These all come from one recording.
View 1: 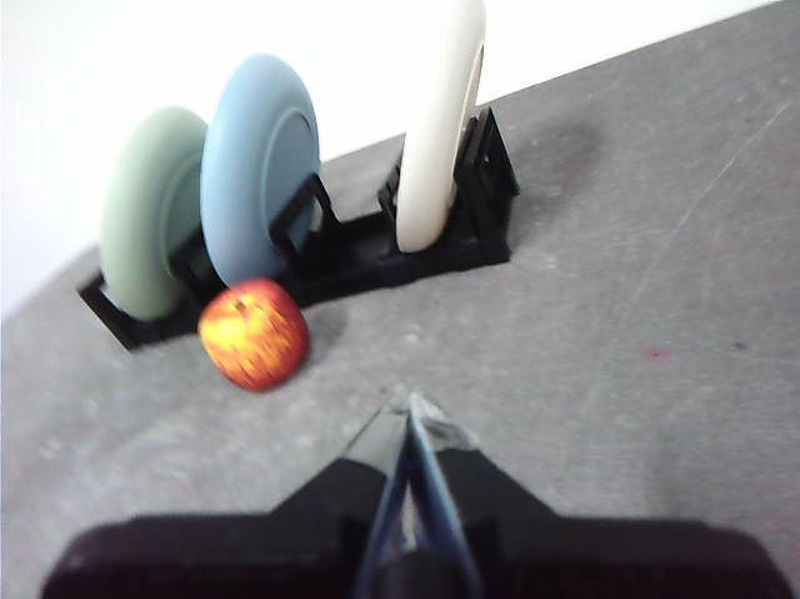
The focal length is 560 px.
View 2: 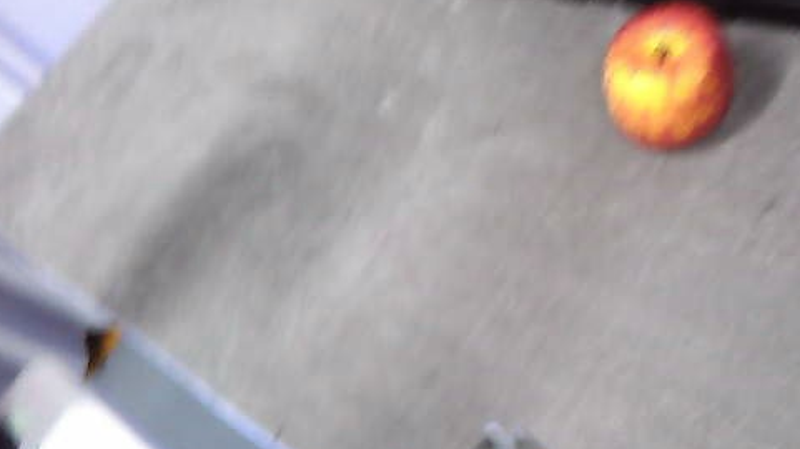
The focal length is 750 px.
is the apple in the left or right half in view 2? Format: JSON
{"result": "right"}
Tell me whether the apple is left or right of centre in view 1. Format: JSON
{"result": "left"}
